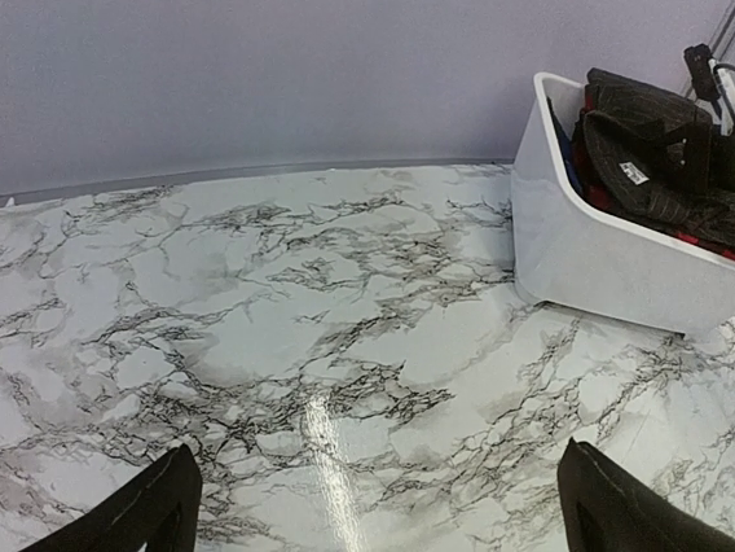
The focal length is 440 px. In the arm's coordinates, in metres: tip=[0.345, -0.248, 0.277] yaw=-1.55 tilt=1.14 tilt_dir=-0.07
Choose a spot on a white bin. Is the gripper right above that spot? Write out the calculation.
White bin: pixel (584, 259)
Where the gripper would land: (319, 532)
Error right in the image: about 0.229 m
Error up in the image: about 0.217 m
Image right, in the arm's axes = (cos(yaw), sin(yaw)) = (cos(-1.55), sin(-1.55)) = (0.021, -1.000)
Image up, in the arm's axes = (-sin(yaw), cos(yaw)) = (1.000, 0.021)
Move = error right * image right + error up * image up = 0.229 * (0.021, -1.000) + 0.217 * (1.000, 0.021) = (0.222, -0.224) m
Target = tip + move = (0.345, -0.248) + (0.222, -0.224) = (0.567, -0.472) m
Length of the move = sqrt(0.222^2 + (-0.224)^2) = 0.315 m
Lined up (within 0.02 m)? 0.315 >= 0.02, so no
